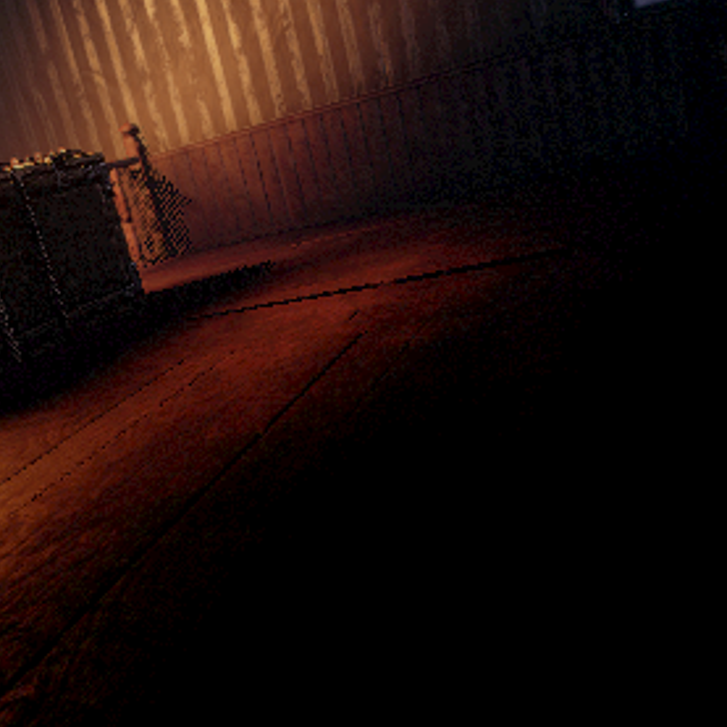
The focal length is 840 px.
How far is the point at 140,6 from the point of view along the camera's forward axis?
22.5 feet

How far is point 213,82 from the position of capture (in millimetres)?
6891

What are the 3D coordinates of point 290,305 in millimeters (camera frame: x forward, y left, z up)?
(3745, 345, 244)

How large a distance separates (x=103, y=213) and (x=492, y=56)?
3108mm

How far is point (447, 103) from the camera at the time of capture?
6.42m

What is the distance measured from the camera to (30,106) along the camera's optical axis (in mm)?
7426

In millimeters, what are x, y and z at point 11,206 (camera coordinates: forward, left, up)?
(4025, 1750, 770)

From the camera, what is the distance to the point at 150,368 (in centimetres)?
316

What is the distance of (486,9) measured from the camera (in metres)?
6.19

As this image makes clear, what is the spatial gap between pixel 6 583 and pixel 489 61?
5553 mm

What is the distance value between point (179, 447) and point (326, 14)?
517 cm

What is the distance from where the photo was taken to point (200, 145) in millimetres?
7048

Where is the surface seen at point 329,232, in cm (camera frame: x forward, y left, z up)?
(616, 28, 92)

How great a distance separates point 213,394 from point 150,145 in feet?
17.1

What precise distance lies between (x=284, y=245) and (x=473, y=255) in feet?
8.45

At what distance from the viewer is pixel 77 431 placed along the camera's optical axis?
253 centimetres

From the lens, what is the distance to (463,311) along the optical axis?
9.55 ft

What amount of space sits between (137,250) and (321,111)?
1880mm
